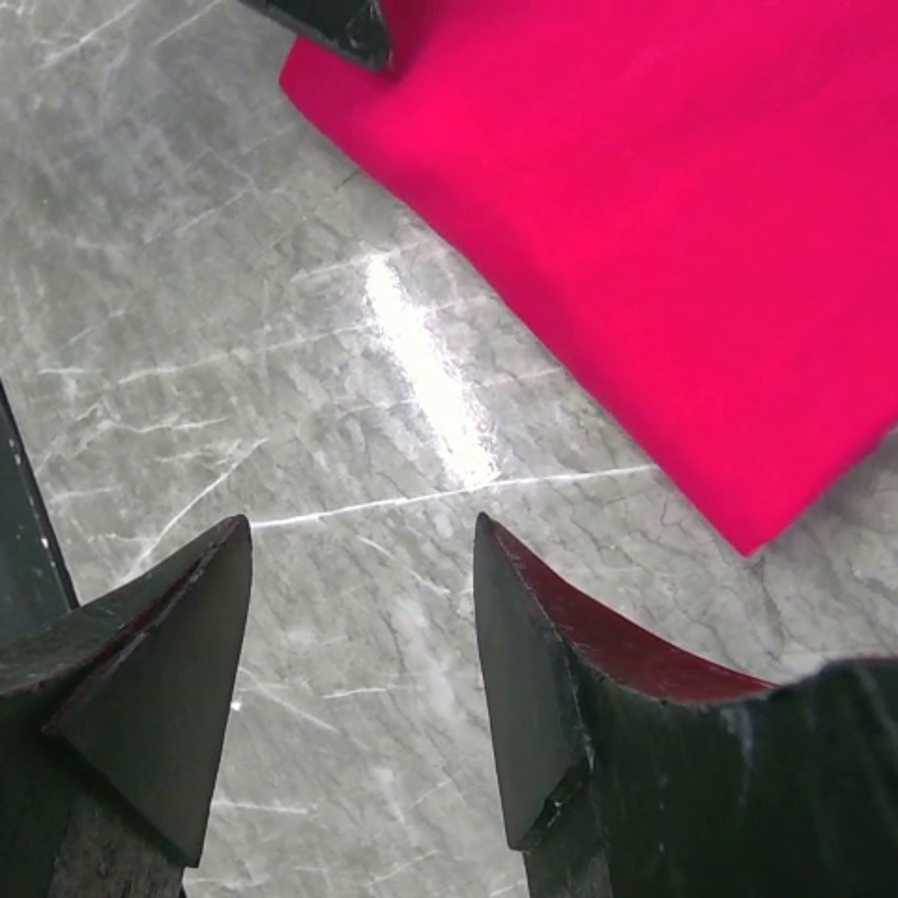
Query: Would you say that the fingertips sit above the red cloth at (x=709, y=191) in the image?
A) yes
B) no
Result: B
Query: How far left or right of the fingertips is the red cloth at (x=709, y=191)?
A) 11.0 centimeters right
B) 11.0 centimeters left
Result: A
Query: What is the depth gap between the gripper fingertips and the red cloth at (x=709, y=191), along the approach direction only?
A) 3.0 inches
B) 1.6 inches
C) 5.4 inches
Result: C
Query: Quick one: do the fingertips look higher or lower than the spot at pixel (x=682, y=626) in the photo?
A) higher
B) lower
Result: A
